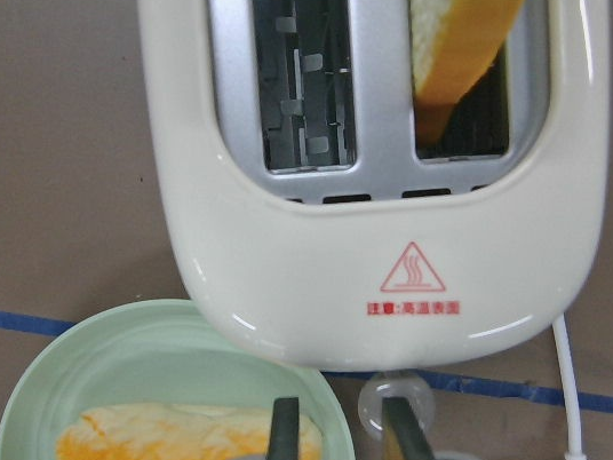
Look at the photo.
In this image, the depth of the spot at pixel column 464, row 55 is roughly 124 mm.
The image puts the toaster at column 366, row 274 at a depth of 146 mm.
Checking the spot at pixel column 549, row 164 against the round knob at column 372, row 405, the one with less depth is the spot at pixel column 549, row 164.
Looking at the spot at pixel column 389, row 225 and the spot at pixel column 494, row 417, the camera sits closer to the spot at pixel column 389, row 225.
